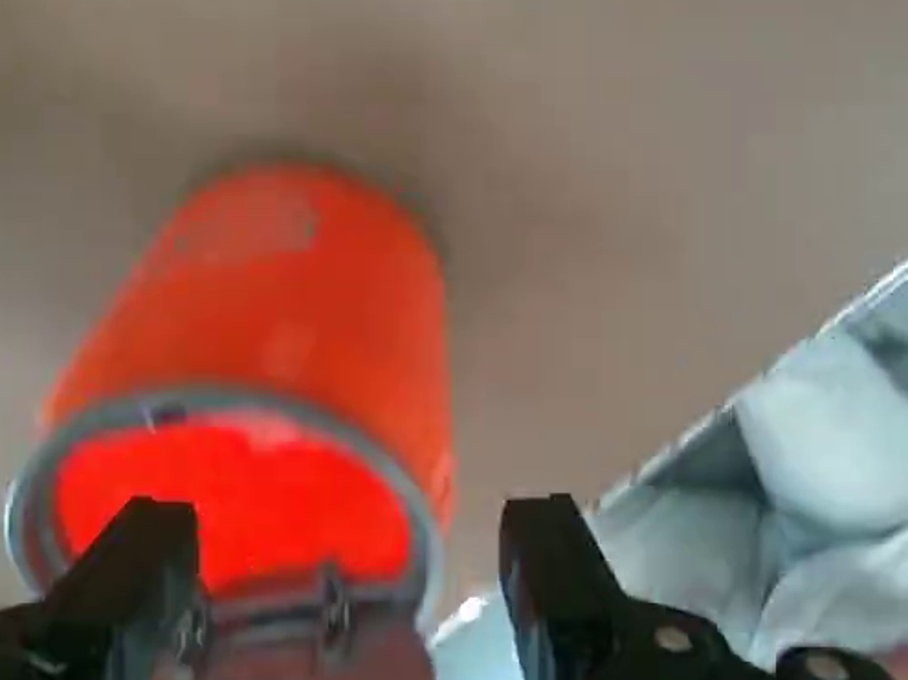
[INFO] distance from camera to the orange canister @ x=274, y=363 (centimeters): 24.6
